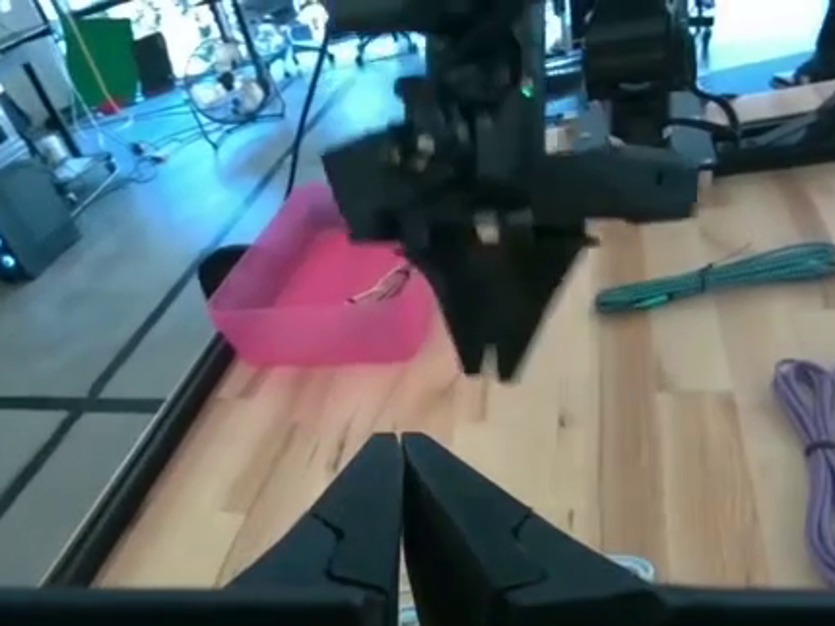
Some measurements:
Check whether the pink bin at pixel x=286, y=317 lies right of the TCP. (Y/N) N.
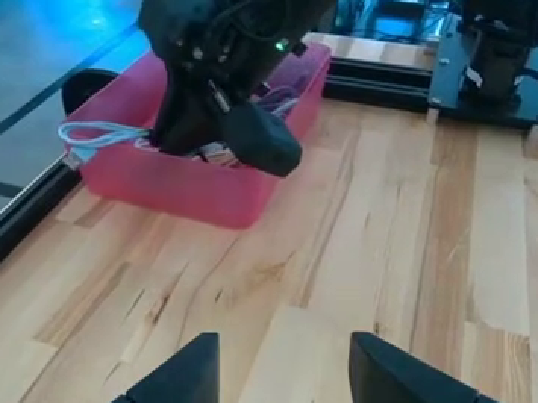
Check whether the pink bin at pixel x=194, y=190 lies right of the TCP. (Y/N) N.
